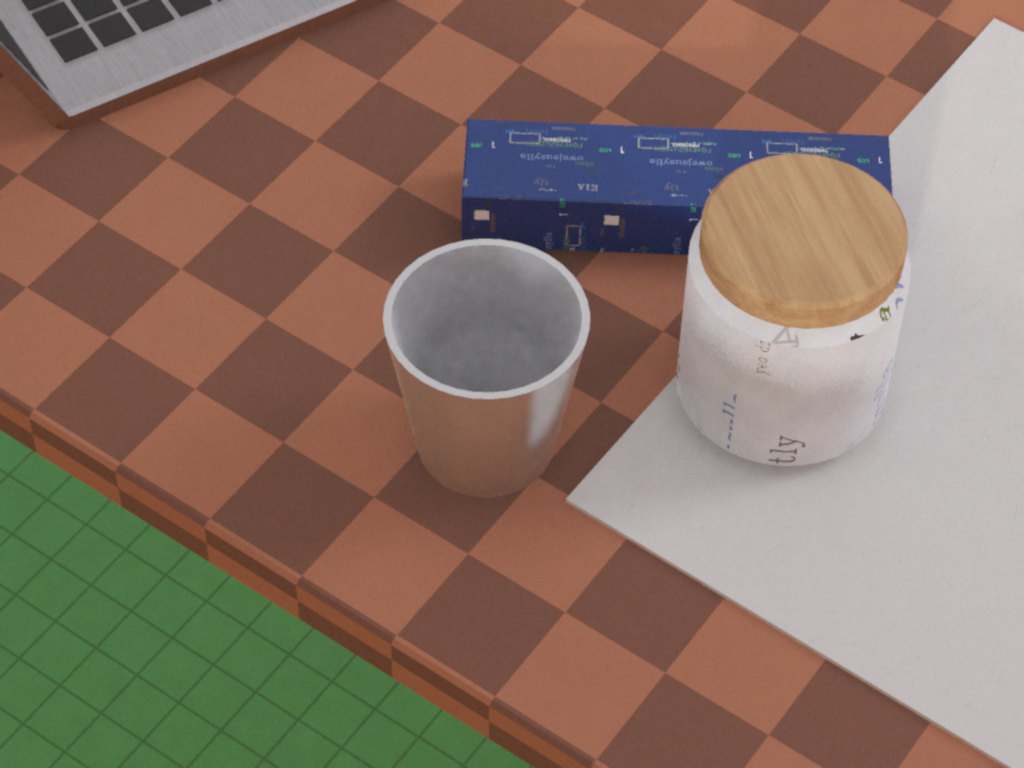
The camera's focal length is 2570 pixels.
the point at (379, 145) or the jar located at (792, 309) farther away: The point at (379, 145)
camera-to-cup located at (486, 345) distance: 102.2 centimeters
the box located at (620, 179) z-depth: 106.8 centimeters
distance from camera to the point at (425, 589): 98.3 centimeters
range the point at (800, 317) to the jar located at (792, 309): 0.5 centimeters
camera-to-point at (459, 202) distance: 110.5 centimeters
nearer of the point at (899, 181) and the point at (800, 317): The point at (800, 317)
the point at (311, 50) range from camera: 116.1 centimeters
